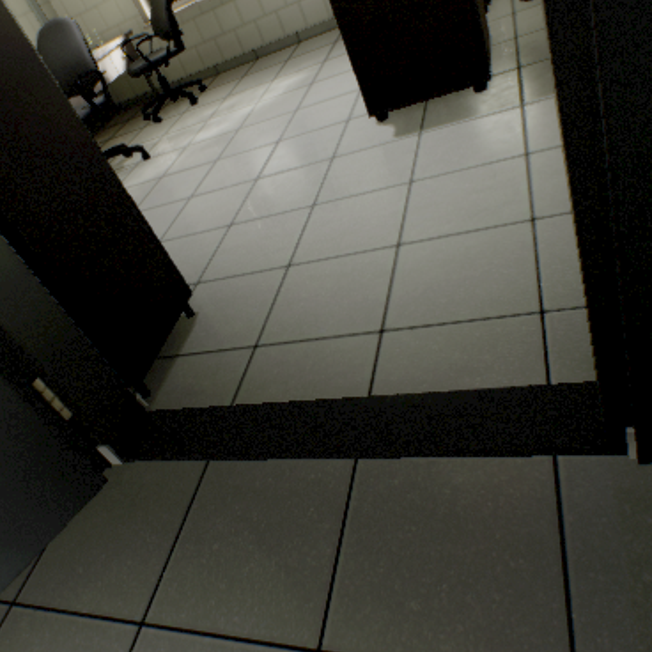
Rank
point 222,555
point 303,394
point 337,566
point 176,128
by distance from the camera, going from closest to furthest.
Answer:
point 337,566 → point 222,555 → point 303,394 → point 176,128

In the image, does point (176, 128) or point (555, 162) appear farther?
point (176, 128)

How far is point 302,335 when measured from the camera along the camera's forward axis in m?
2.10

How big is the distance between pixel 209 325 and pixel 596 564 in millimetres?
1636

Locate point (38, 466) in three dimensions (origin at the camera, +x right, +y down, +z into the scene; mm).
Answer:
(-873, 422, 1659)

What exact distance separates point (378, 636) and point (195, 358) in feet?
4.23

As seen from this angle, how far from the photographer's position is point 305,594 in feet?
4.50

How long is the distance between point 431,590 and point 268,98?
4.20 meters

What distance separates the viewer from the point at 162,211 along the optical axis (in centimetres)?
359

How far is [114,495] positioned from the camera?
1838 millimetres

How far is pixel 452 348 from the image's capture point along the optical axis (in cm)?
179

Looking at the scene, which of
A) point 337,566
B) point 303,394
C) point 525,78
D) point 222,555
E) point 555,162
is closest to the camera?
point 337,566

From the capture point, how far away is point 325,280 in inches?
91.1

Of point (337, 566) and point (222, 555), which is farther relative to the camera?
point (222, 555)

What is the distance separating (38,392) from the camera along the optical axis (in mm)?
1674

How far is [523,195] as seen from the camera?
225 cm

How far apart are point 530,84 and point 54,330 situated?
2591 mm

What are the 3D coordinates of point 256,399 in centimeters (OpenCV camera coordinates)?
(-25, 25, 194)

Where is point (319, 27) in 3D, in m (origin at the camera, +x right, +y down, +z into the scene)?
(-0.08, -2.98, 5.52)

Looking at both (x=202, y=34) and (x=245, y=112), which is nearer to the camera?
(x=245, y=112)

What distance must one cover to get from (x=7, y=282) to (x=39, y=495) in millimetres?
652

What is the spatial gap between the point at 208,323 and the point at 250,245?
0.56 metres

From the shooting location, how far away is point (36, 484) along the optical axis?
1667 millimetres
